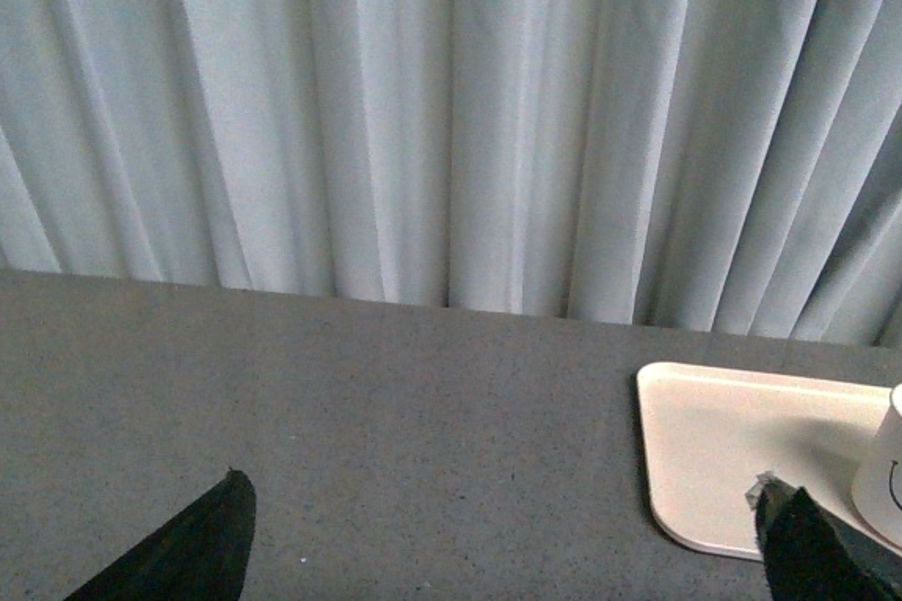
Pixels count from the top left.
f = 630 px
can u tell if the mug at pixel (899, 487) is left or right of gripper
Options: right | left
right
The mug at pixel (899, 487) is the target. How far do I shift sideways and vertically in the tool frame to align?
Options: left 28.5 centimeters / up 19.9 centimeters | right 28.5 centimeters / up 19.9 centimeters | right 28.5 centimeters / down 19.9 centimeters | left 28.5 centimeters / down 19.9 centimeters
right 28.5 centimeters / down 19.9 centimeters
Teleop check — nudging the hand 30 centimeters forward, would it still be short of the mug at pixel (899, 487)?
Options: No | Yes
No
